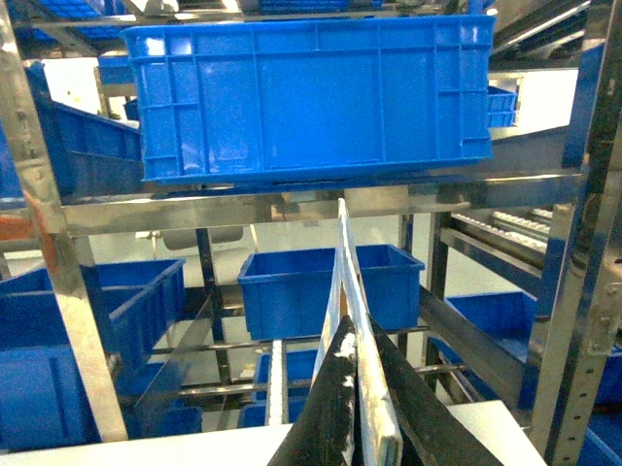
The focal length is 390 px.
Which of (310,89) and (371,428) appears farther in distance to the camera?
(310,89)

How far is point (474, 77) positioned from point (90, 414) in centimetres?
73.4

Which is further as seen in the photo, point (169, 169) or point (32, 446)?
point (32, 446)

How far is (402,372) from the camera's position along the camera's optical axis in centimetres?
7.5

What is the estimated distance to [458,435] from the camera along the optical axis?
0.06 m

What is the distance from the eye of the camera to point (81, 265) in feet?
1.52

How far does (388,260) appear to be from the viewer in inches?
49.40

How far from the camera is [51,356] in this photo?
57.0cm

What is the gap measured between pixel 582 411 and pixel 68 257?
0.83 m

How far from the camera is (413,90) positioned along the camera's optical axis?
0.43m

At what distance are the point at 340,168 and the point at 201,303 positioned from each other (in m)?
0.94

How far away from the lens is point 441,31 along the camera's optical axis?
0.42 m

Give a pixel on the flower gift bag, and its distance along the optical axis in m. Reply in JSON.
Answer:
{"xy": [361, 369], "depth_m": 0.078}

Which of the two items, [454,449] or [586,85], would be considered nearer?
[454,449]

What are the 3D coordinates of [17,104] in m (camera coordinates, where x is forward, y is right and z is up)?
(0.391, -0.305, 0.139)

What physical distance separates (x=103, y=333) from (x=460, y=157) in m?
0.49

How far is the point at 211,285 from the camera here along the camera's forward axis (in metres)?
1.23

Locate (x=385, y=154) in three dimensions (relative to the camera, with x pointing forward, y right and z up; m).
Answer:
(0.437, 0.072, 0.098)
